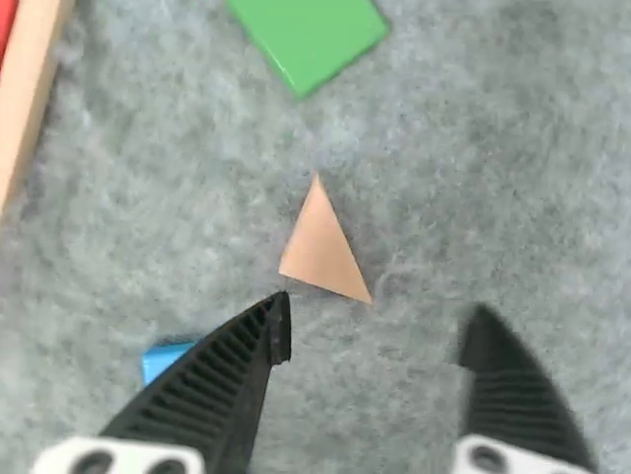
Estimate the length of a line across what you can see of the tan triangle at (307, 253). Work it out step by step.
Real size ~ 2.5 cm
Opposite edges: (279, 266), (345, 237)
Size in the image = sqrt((345 - 279)**2 + (266 - 237)**2) = 72 px
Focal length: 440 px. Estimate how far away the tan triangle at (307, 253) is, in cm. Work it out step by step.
Depth = focal length * real size / size in the image = 440 * 2.5 / 72 = 15.3 cm
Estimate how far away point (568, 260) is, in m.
0.172
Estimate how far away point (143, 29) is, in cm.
13.7
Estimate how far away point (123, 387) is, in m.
0.154
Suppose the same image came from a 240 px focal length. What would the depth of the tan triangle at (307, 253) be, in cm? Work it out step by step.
Depth = focal length * real size / size in the image = 240 * 2.5 / 72 = 8.3 cm
